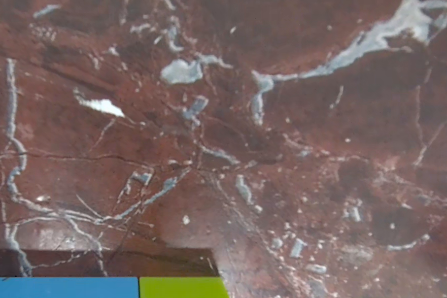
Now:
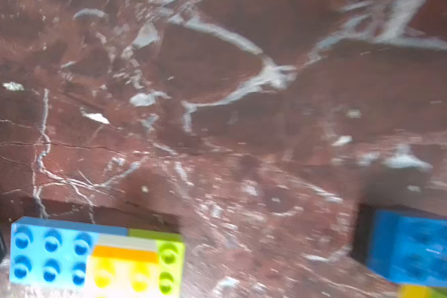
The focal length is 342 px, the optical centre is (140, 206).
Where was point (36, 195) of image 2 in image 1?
[11, 238]
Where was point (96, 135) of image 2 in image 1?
[103, 137]
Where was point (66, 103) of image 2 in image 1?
[48, 83]
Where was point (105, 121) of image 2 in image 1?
[117, 112]
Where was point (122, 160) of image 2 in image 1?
[148, 177]
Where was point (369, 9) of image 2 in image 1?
out of view
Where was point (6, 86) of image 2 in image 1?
out of view
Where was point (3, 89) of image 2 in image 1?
out of view
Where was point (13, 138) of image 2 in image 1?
out of view
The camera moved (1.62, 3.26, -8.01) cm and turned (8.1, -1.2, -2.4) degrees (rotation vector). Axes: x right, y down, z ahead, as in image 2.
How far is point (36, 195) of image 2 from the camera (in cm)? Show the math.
In image 1: (11, 238)
Lens distortion: small
Corrected for the turn = (11, 238) rotated by (-8.1, 1.2, 2.4) degrees = (14, 282)
Shift in y = 282 − 195 = 87 px
Pixels from centre = 282 − 206 = 76 px
Depth = (focal length × move down − pixels from centre × move ahead) / shift = (342 × 3.26 − 76 × (-8.01)) / 87 = (1114.92 − (-608.76)) / 87 = 1723.68 / 87 = 19.8 cm
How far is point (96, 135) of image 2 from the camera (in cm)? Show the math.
In image 1: (103, 137)
Lens distortion: small, but non-square pixels can throw off triangulation
Estimated depth ≈ 19.8 cm
